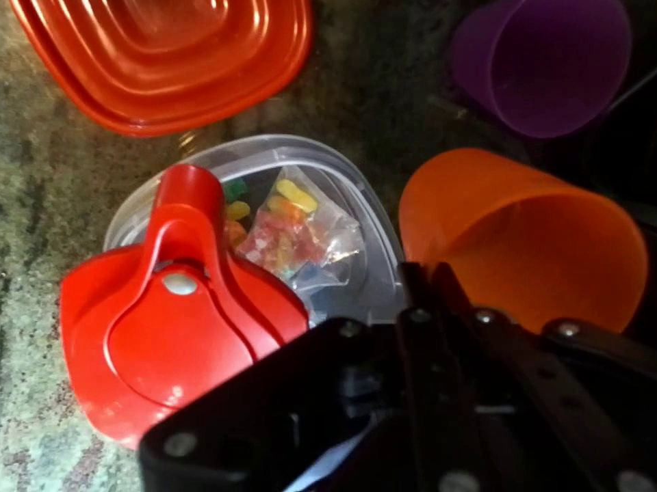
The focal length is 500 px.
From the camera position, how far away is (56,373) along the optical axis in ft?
1.27

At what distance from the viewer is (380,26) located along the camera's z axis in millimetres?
315

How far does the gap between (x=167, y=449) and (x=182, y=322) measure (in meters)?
0.17

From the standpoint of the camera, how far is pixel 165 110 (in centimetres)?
30.6

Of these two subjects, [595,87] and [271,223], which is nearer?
[595,87]

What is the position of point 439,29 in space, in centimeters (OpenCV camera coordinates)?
(7.0, -13.8, 32.1)

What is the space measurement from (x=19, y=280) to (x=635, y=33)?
0.45 meters

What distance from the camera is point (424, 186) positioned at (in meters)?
0.22

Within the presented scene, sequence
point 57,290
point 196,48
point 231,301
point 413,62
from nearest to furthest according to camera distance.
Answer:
point 231,301 → point 196,48 → point 413,62 → point 57,290

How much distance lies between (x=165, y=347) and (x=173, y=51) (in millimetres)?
172

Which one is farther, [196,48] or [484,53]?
[196,48]

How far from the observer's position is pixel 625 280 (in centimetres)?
19.0

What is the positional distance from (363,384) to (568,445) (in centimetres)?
5.3

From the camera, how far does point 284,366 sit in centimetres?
10.7

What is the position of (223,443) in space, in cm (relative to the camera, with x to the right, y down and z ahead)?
(-1.8, 3.4, 8.6)

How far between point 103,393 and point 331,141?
0.693ft

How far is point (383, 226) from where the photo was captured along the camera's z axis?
0.28 meters

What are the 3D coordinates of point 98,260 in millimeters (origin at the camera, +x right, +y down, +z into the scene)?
(-112, 7, 245)

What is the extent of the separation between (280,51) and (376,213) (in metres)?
0.12

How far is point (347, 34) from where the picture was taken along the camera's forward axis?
1.030 feet

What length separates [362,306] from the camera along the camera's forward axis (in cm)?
32.1

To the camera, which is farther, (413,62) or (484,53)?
(413,62)

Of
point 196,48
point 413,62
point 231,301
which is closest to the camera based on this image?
point 231,301
